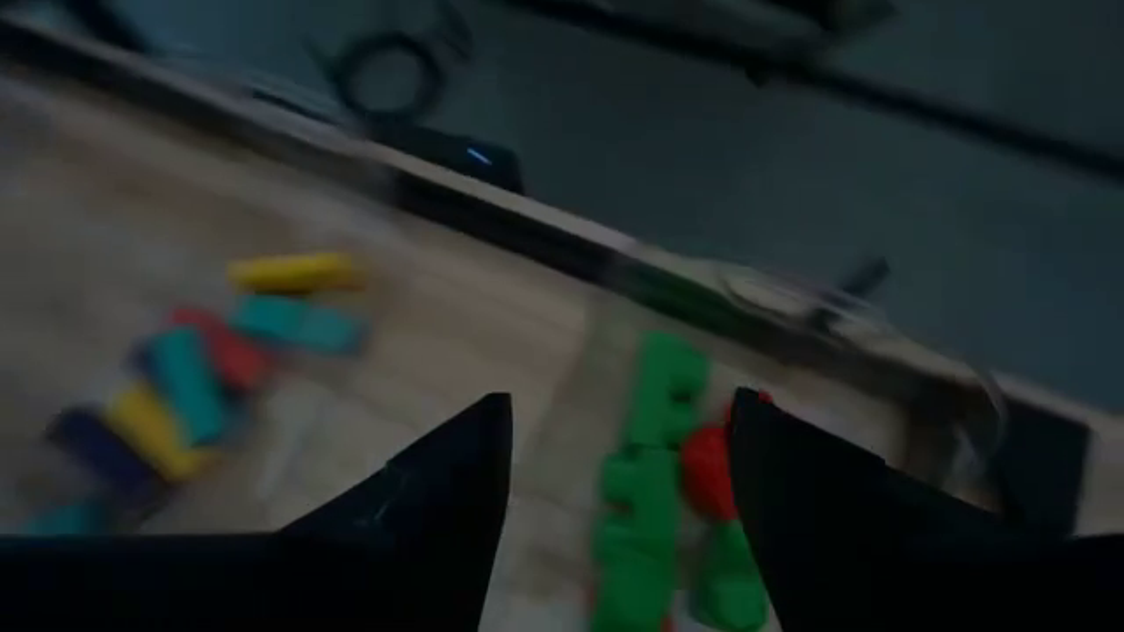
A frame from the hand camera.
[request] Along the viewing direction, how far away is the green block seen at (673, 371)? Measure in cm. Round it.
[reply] ~31 centimeters.
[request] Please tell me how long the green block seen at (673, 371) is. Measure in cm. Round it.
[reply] ~6 centimeters.
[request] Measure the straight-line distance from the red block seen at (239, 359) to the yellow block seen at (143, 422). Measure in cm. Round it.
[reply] ~6 centimeters.
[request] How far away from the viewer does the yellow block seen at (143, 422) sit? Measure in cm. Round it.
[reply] ~33 centimeters.
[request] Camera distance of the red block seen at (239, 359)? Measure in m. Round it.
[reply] ~0.34 meters.
